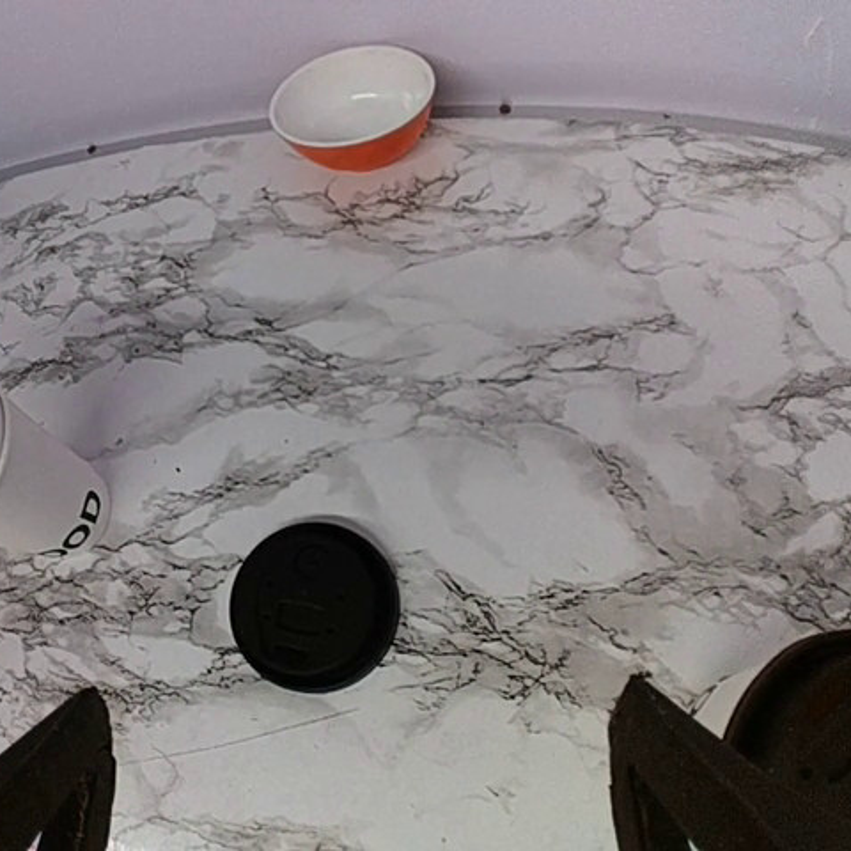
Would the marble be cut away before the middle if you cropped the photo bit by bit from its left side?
no
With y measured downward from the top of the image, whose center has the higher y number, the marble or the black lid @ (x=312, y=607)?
the black lid
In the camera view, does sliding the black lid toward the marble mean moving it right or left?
right
